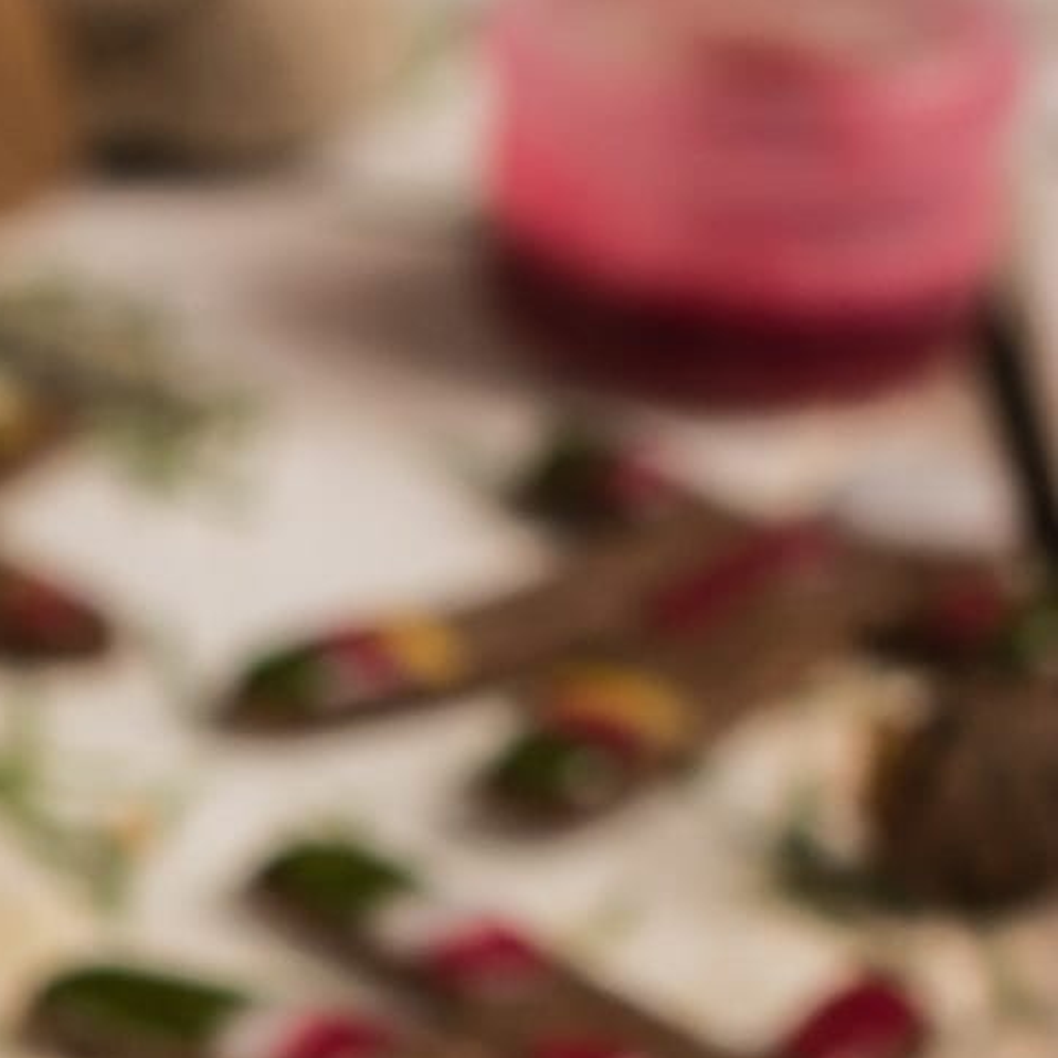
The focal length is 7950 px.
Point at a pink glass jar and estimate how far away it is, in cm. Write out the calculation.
Position in the image: (747, 144)
Edge pixels: (495, 149), (1010, 131)
Span in the image = sqrt((1010 - 495)^2 + (149 - 131)^2) = 515 px
Actual span: about 5.4 cm
Depth = focal length * actual span / span in the image = 7950 * 5.4 / 515 = 83.4 cm
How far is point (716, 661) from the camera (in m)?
0.784
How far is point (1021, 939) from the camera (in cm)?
75.4
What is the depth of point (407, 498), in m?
0.828
